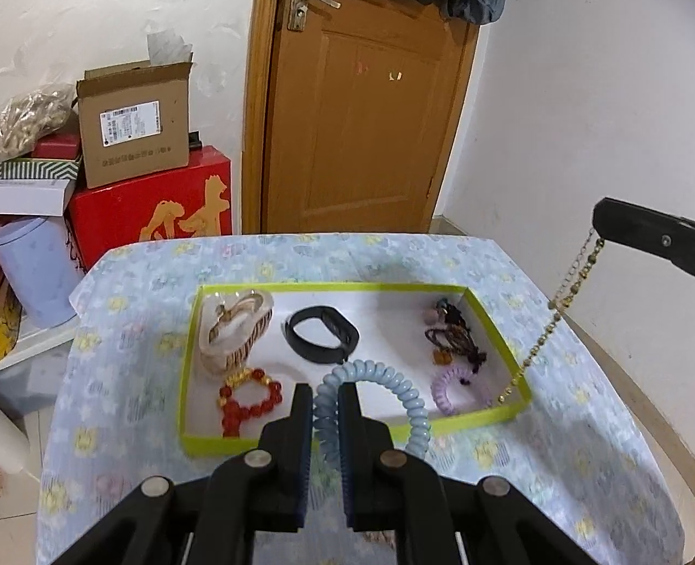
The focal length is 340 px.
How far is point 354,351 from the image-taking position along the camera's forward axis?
0.30 meters

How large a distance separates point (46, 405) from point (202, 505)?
93.5 centimetres

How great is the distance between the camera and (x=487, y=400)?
0.900ft

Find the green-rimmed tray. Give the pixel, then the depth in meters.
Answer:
(328, 287), 0.321 meters

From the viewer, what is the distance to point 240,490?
0.198ft

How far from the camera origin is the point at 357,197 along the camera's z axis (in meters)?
1.22

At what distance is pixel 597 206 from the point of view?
0.12 m

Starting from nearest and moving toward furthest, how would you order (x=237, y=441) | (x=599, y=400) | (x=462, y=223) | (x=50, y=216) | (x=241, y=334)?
(x=237, y=441), (x=241, y=334), (x=599, y=400), (x=50, y=216), (x=462, y=223)

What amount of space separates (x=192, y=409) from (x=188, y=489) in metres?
0.17

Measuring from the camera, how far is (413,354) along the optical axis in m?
0.30

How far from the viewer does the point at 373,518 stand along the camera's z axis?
63 millimetres

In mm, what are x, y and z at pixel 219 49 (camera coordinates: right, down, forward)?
(-313, -610, 662)

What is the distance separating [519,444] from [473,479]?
0.06 meters

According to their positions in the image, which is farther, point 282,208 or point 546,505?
point 282,208

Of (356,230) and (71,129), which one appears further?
(356,230)

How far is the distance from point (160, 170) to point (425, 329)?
25.66 inches

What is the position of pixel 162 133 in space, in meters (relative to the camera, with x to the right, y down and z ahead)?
(-0.389, -0.330, 0.591)

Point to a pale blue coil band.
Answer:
(385, 384)

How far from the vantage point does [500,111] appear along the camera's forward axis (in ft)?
3.83
